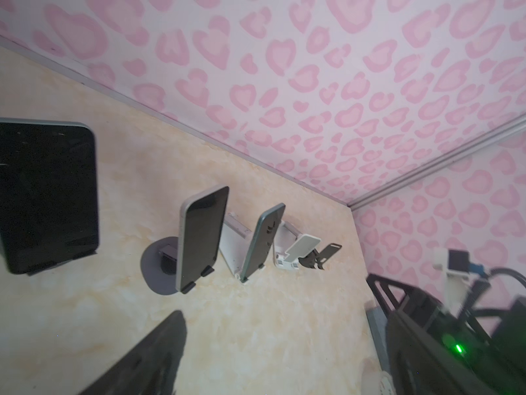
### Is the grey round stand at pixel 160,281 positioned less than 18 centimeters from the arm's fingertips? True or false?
False.

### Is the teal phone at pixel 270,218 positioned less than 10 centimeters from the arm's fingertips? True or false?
False.

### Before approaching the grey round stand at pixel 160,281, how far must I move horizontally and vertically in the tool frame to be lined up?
Left: 19.1 centimeters / down: 17.2 centimeters.

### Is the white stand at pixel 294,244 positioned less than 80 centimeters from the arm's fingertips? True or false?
True.

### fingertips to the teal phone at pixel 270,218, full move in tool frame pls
Left: 2.6 centimeters / down: 10.9 centimeters / forward: 25.1 centimeters.

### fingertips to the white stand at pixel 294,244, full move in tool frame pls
Right: 1.8 centimeters / down: 21.6 centimeters / forward: 32.2 centimeters.

